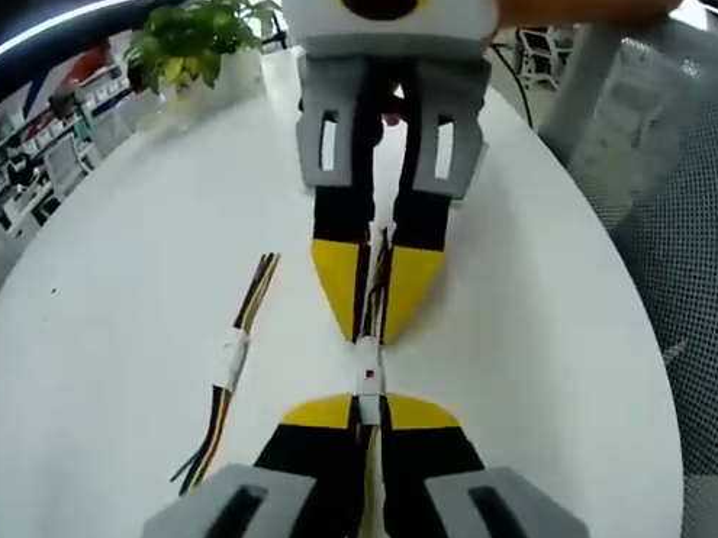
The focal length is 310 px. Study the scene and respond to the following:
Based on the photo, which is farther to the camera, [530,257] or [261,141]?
[261,141]

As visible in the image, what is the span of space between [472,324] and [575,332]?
5.5 cm

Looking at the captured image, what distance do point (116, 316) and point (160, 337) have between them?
74mm

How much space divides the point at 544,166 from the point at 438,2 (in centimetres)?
19.7

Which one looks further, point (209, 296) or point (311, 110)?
point (209, 296)

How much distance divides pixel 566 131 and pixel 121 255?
48.3 cm

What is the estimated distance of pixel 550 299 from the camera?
0.138m

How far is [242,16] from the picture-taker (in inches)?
18.82

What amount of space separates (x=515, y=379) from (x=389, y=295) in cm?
6.9

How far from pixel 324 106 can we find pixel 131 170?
0.622 meters

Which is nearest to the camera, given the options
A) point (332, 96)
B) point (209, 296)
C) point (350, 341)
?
point (332, 96)

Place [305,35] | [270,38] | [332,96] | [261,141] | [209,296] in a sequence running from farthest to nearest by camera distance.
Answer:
[270,38], [261,141], [209,296], [332,96], [305,35]

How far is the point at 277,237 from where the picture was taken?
218 mm

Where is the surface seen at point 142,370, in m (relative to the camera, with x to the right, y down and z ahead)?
(-0.145, 0.070, 0.160)

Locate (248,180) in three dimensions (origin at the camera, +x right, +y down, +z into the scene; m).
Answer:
(-0.113, -0.089, 0.291)

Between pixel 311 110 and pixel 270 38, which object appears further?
pixel 270 38

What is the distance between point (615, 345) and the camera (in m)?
0.110

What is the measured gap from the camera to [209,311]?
0.602 feet

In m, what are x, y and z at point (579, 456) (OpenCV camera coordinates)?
(0.090, 0.080, 0.085)

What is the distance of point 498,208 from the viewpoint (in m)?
0.191

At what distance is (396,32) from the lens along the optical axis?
8.6cm

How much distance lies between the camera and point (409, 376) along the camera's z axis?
13.2 centimetres

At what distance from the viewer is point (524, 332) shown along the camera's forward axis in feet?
0.430
